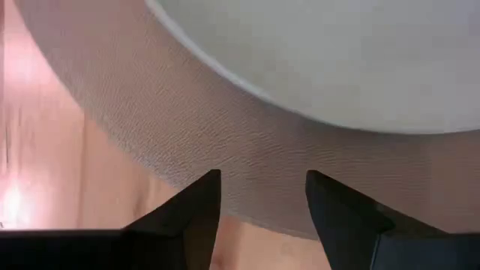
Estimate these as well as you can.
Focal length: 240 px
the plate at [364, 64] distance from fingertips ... 2.8 inches
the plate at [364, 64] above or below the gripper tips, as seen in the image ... above
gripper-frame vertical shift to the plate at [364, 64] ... 2.0 inches up
